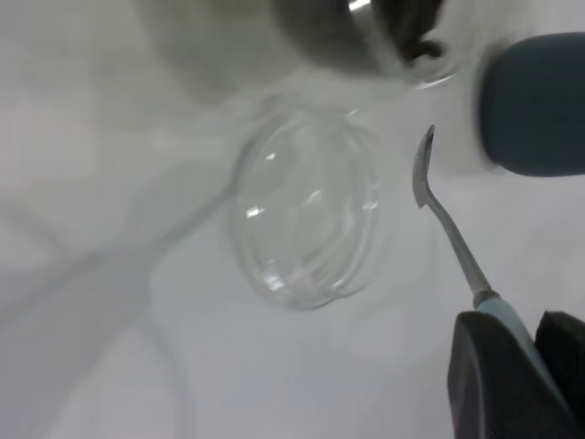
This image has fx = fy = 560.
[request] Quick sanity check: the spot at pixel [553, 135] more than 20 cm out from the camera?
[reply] yes
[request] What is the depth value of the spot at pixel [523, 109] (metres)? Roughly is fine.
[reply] 0.35
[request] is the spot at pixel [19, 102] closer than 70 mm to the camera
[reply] no
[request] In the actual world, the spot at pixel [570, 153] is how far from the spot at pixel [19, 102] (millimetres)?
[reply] 302
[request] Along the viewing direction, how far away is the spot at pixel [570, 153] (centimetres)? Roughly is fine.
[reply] 34
